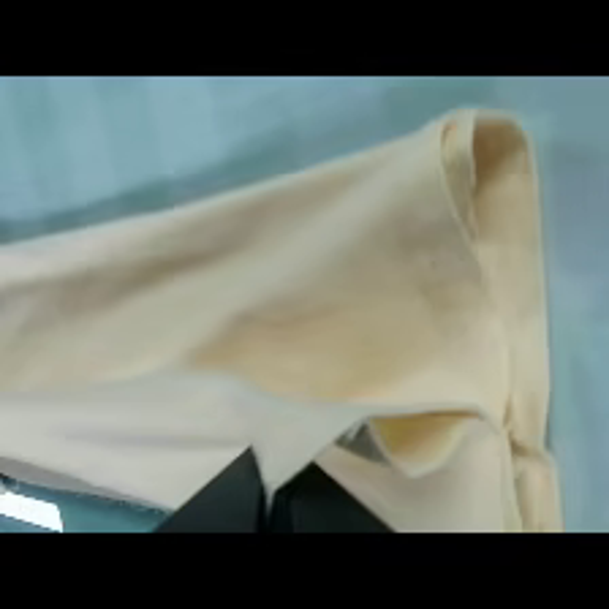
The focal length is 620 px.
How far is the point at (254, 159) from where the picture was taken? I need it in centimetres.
26.6 cm
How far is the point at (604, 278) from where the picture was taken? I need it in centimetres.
19.0 cm
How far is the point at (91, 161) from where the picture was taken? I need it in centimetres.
33.7 cm
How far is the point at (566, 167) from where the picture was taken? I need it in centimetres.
18.9 cm
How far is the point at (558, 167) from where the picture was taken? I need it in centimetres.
19.1 cm
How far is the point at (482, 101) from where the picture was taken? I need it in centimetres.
20.0 cm
